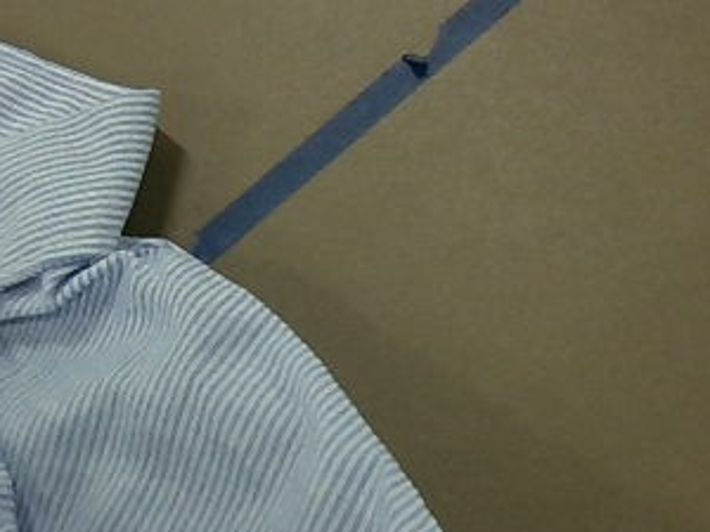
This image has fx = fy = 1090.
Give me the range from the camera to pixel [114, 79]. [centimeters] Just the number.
33.2

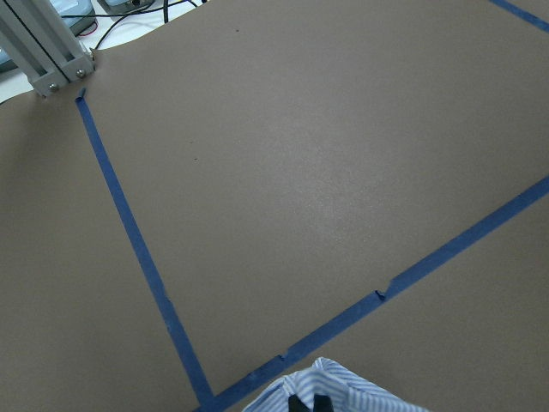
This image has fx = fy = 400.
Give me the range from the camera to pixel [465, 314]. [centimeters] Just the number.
23.9

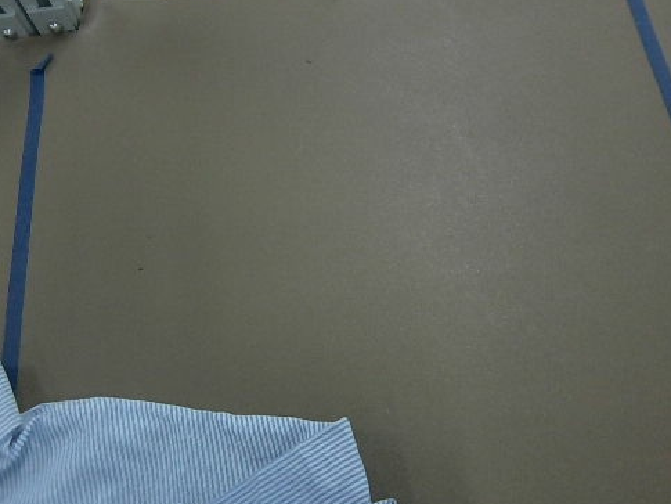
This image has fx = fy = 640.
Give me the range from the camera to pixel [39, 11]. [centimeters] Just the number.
42.1

